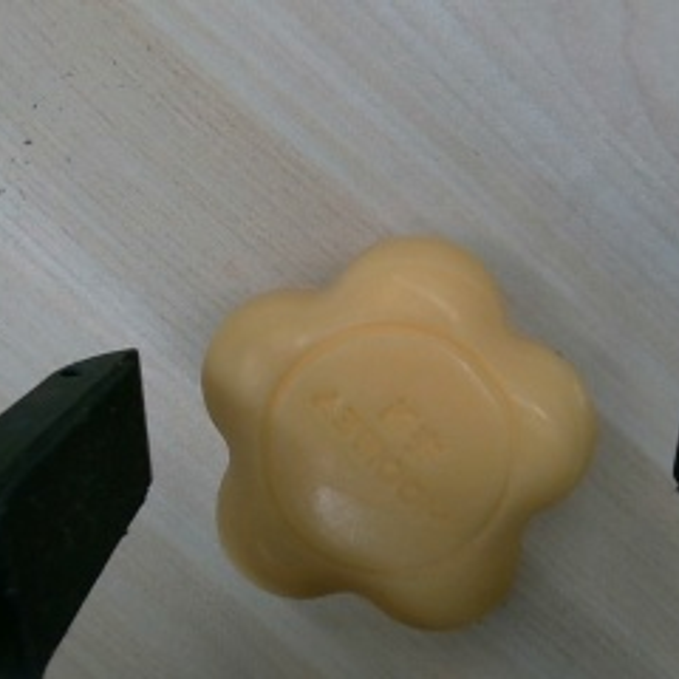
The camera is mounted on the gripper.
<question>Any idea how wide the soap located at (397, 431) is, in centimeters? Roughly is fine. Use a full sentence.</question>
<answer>The real-world width of the soap located at (397, 431) is close to 6cm.</answer>
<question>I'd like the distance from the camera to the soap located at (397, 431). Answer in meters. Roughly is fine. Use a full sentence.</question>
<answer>The soap located at (397, 431) has a depth from the camera of 0.09m.</answer>
